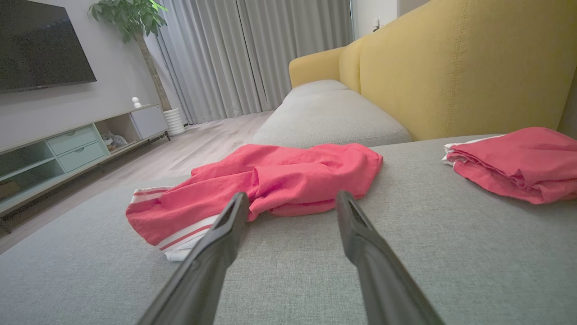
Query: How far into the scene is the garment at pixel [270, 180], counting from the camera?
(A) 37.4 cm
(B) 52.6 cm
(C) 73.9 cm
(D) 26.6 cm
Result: D
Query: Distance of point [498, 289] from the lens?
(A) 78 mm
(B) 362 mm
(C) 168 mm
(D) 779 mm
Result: C
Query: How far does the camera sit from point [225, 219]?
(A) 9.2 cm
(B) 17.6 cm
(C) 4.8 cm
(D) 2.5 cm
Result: A
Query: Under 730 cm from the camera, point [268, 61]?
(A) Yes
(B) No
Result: A
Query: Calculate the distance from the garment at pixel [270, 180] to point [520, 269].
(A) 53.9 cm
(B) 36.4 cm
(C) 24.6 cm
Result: C
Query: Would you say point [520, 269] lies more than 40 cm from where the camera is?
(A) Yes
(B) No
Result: B
